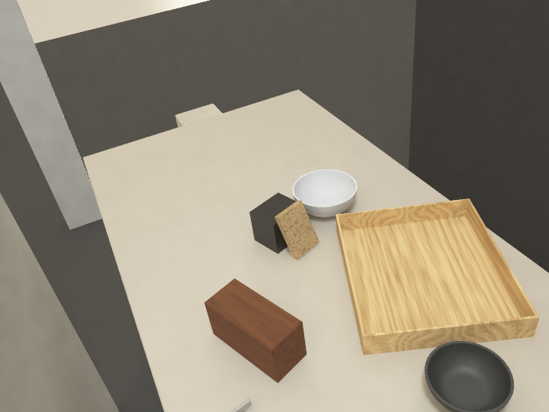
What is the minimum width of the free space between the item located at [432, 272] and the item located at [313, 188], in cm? ~1.4 cm.
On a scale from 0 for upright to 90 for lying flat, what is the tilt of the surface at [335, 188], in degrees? ~43°.
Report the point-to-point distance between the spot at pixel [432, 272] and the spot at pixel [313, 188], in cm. ~25.1 cm.
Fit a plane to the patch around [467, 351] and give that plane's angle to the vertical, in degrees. ~22°.
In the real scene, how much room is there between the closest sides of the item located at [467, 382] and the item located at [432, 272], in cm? ~1.7 cm.
